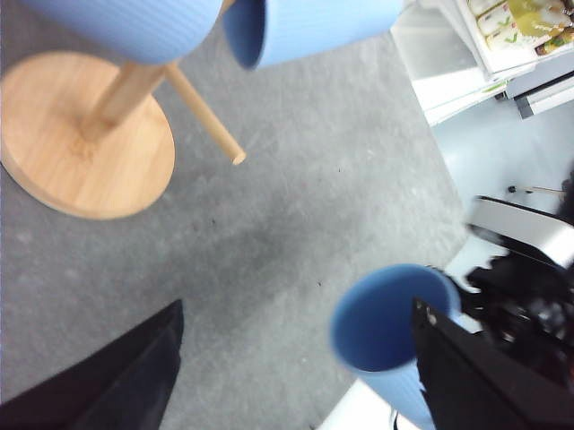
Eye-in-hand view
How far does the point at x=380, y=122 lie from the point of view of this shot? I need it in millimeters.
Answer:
747 millimeters
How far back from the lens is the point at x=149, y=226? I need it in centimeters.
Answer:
38.6 centimeters
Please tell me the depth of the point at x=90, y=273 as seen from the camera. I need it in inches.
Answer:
13.3 inches
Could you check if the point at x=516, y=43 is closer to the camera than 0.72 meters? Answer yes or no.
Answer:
no
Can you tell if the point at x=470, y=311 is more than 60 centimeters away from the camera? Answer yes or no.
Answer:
no
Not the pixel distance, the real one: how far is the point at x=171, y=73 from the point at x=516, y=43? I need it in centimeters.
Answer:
153.8 centimeters
